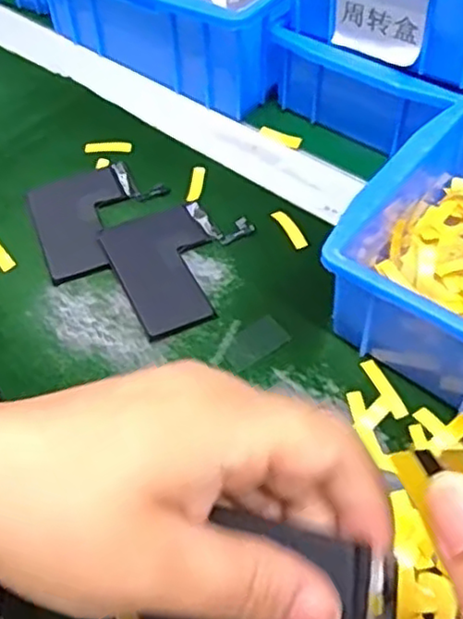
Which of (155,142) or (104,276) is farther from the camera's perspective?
(155,142)

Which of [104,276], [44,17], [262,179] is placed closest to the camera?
[104,276]

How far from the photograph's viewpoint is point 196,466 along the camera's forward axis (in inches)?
6.80

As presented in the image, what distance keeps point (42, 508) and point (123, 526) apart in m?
0.020

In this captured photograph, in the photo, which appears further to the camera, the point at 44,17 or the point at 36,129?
the point at 44,17

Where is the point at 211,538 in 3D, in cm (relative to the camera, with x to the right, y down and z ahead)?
(-0.6, 5.6, 17.8)

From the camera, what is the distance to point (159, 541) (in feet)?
0.552

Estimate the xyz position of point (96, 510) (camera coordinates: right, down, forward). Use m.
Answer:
(-0.033, 0.048, 0.168)

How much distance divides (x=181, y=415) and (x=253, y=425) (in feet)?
0.061

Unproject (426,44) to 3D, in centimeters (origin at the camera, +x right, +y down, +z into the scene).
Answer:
(10.0, -13.8, 34.4)

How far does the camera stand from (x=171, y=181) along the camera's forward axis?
39.8 cm

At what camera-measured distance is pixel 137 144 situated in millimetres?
422

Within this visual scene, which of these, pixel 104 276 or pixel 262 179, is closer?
pixel 104 276

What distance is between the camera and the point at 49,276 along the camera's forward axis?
14.06 inches

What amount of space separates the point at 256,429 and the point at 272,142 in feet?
0.931

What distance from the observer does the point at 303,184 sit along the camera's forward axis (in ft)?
1.319

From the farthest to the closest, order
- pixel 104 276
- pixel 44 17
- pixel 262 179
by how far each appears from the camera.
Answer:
pixel 44 17, pixel 262 179, pixel 104 276

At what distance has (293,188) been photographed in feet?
1.311

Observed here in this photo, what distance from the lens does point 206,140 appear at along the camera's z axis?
0.424m

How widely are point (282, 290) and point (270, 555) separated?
0.614 ft

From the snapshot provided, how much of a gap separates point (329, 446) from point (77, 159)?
288mm

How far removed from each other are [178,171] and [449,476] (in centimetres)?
28.0

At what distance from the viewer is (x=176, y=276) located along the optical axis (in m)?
0.357
